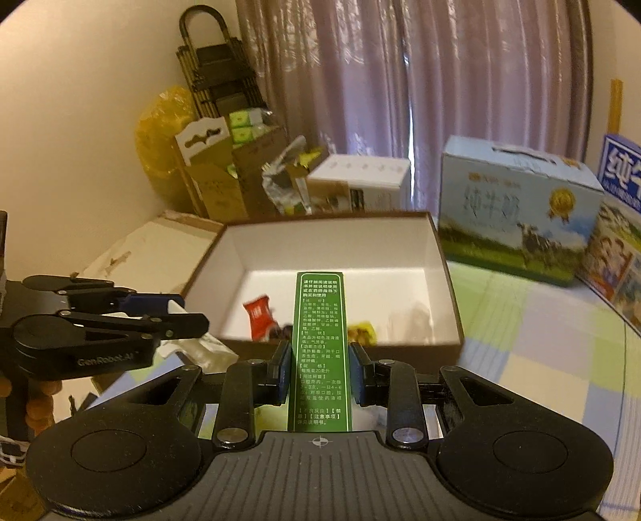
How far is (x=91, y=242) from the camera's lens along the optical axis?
1.292m

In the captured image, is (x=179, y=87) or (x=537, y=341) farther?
(x=179, y=87)

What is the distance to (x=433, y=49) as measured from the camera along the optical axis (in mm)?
971

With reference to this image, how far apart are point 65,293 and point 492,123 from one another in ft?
4.963

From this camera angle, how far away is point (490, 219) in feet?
1.380

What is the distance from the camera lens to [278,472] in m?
0.047

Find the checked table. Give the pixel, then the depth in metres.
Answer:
(561, 321), 0.368 metres

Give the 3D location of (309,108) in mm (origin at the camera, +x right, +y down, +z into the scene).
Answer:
(-58, -988, 1546)

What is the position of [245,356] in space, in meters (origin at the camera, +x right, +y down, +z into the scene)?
(-0.081, 0.087, 0.315)

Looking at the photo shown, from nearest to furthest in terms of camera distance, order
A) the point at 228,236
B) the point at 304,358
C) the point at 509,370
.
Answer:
the point at 304,358 < the point at 509,370 < the point at 228,236

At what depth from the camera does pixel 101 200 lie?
4.129ft

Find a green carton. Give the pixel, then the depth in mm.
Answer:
(320,349), 140 mm

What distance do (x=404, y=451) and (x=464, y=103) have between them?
1.443m

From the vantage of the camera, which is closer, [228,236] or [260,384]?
[260,384]

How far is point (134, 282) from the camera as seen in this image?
1.111 meters

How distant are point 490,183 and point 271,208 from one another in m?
1.094

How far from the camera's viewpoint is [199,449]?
0.167 feet

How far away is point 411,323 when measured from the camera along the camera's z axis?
0.428 metres

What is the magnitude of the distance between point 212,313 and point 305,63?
5.088ft
